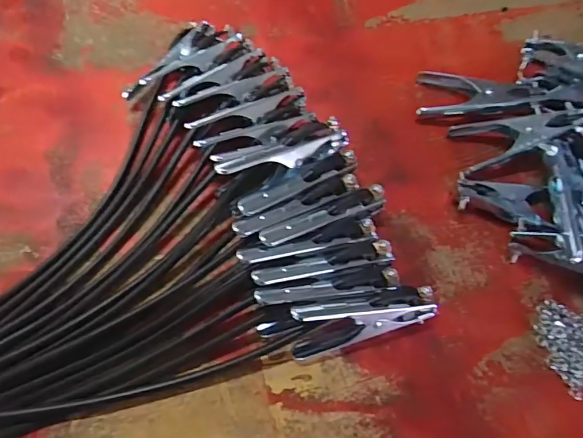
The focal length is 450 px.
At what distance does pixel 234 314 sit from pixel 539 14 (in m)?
0.526

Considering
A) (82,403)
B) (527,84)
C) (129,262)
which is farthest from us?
(527,84)

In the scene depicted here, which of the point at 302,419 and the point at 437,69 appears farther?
the point at 437,69

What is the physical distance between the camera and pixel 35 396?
0.390 meters

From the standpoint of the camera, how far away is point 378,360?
1.405 ft

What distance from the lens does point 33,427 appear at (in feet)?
1.249

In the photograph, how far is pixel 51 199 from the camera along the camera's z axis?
458mm

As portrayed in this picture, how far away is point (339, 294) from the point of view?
0.405 metres

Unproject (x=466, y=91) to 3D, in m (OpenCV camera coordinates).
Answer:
(0.192, -0.141, 0.507)

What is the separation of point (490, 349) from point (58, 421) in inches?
15.71

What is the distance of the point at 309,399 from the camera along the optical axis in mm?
412

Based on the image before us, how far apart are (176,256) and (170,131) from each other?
13.6 cm

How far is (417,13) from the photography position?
1.879 ft

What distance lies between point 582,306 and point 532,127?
7.28 inches

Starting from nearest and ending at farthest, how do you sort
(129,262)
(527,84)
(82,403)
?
(82,403) < (129,262) < (527,84)

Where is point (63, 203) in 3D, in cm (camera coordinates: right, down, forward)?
(-23.7, -1.6, 45.5)

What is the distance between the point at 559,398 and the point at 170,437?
36.0 centimetres

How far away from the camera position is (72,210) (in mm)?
452

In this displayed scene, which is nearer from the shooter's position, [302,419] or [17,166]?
[302,419]

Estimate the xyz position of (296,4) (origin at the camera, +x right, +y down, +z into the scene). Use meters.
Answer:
(0.005, -0.268, 0.564)

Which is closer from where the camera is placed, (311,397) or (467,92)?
(311,397)

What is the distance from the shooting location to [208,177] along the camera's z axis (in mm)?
462

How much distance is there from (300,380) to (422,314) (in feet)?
0.417
